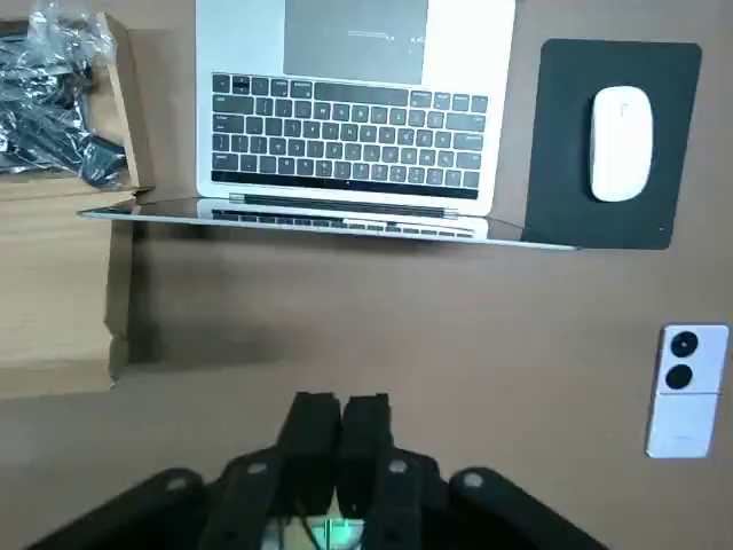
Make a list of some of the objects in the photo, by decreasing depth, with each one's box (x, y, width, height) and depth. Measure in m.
- black mouse pad: [526, 39, 176, 210]; 0.470 m
- silver laptop: [196, 0, 319, 238]; 0.439 m
- white computer mouse: [590, 86, 64, 116]; 0.431 m
- open cardboard box: [0, 14, 153, 384]; 0.394 m

